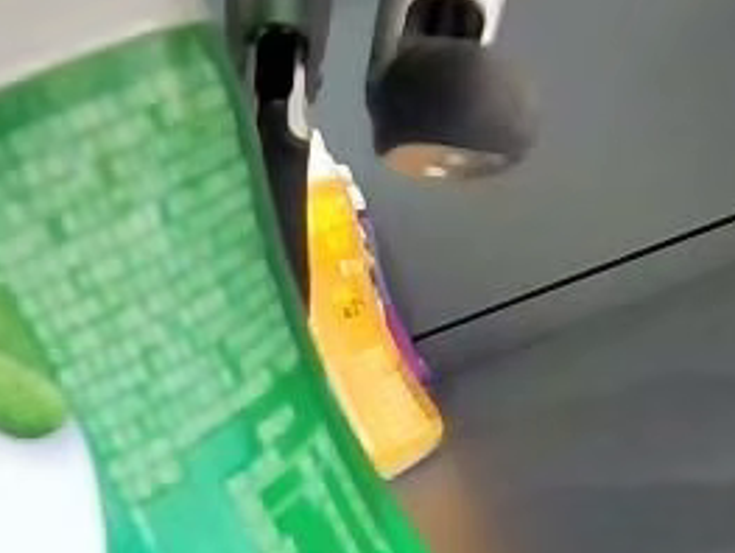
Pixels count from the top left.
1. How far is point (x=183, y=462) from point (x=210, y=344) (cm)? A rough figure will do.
1 cm.
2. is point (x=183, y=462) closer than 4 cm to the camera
No.
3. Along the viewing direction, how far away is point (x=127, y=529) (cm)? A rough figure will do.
8 cm.
